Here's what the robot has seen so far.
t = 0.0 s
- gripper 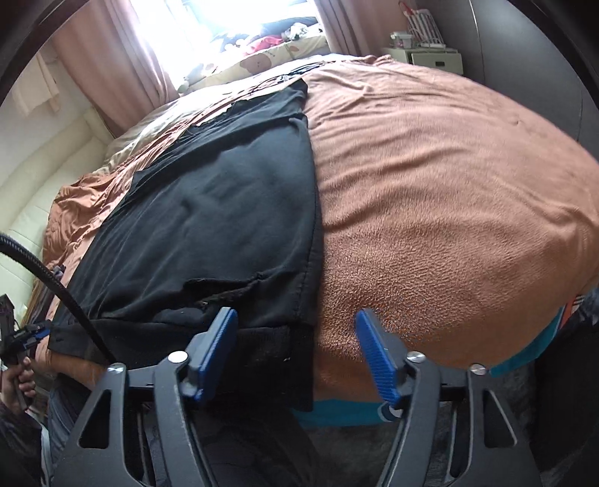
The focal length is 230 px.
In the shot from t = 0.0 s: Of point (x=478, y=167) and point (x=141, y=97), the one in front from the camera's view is point (x=478, y=167).
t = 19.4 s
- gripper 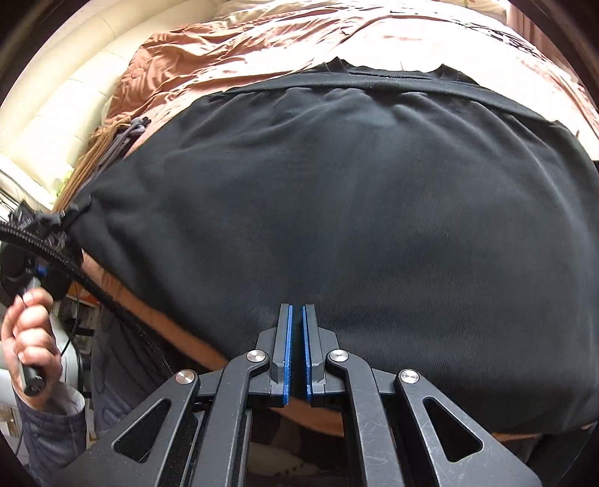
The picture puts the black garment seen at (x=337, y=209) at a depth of 14 cm.
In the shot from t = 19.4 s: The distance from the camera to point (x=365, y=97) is 18 cm.
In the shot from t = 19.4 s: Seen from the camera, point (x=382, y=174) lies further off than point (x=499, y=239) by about 4 cm.
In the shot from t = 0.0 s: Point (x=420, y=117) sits 27 cm from the camera.
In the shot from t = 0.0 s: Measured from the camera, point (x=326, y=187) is 23 cm away.
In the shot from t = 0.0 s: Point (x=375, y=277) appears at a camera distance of 16 cm.
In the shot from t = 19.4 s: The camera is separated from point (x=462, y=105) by 15 cm.
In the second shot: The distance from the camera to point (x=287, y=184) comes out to 15 cm.
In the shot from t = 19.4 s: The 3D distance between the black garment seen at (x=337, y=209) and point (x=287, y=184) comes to 4 cm.
